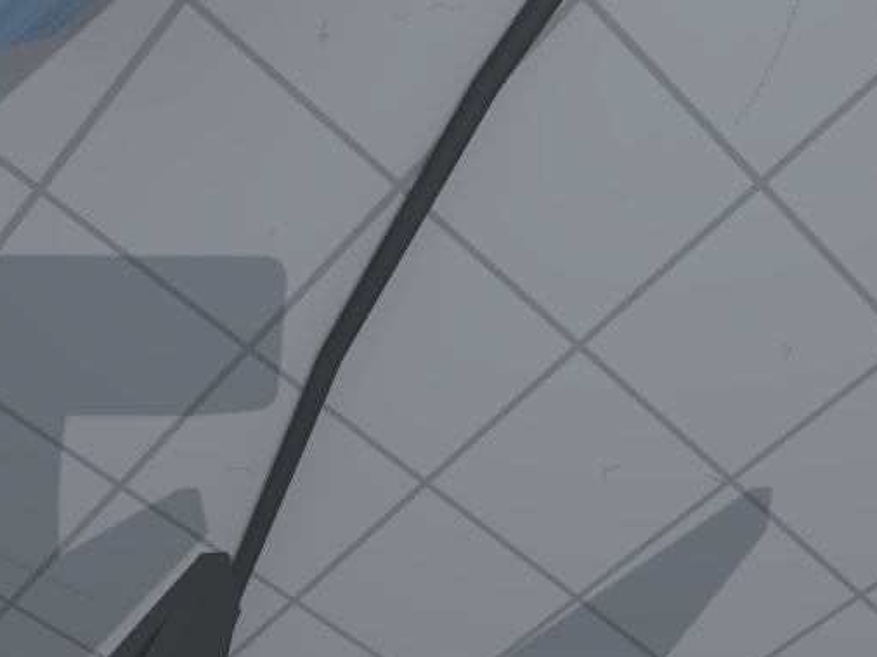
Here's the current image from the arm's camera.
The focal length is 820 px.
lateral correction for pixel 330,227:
Left
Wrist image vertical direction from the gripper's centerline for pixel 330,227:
Up
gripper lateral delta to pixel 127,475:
9 centimeters to the left
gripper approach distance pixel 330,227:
4 centimeters
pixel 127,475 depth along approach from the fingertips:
4 centimeters
